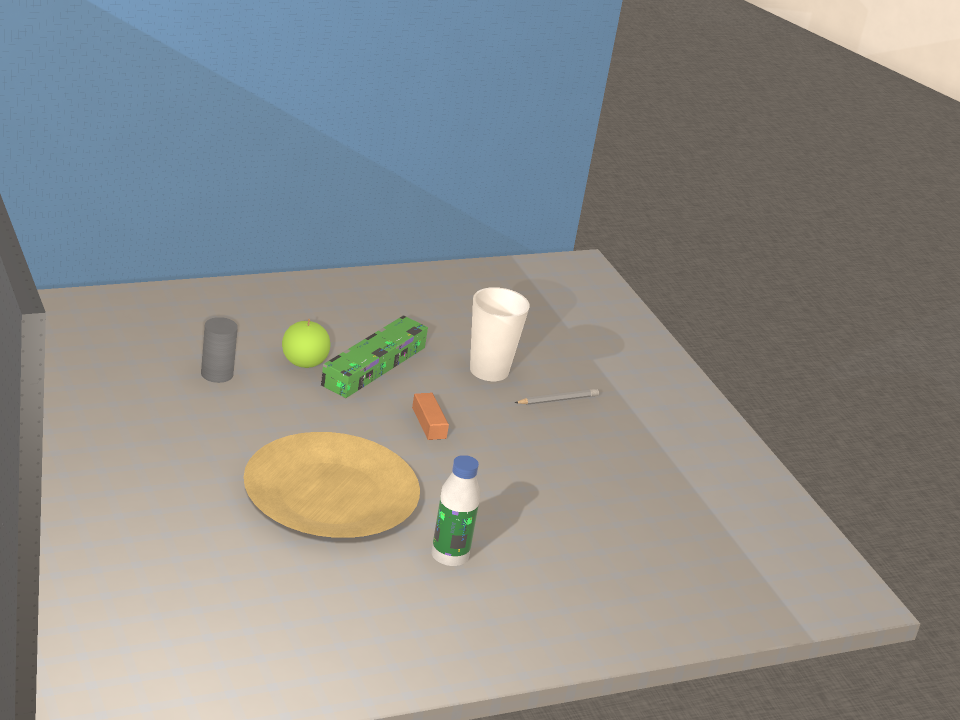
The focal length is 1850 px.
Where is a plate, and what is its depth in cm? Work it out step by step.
Location: (331, 484)
Endpoints: (244, 485), (418, 485)
Size in pixels = 418 - 244 = 174 px
Actual size ≈ 22.0 cm
Depth = focal length * actual size / size in pixels = 1850 * 22.0 / 174 = 233.9 cm
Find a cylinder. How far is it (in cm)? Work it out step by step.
Location: (219, 349)
Endpoints: (216, 382), (221, 317)
Size in pixels = sqrt((221 - 216)^2 + (382 - 317)^2) = 65 px
Actual size ≈ 8.8 cm
Depth = focal length * actual size / size in pixels = 1850 * 8.8 / 65 = 250.5 cm
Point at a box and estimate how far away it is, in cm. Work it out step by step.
Location: (373, 356)
Endpoints: (364, 339), (384, 373)
Size in pixels = sqrt((384 - 364)^2 + (373 - 339)^2) = 39 px
Actual size ≈ 5.4 cm
Depth = focal length * actual size / size in pixels = 1850 * 5.4 / 39 = 256.2 cm
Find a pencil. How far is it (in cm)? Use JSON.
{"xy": [559, 397], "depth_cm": 258.0}
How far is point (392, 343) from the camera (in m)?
2.580
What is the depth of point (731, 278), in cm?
431.3
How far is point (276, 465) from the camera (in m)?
2.343
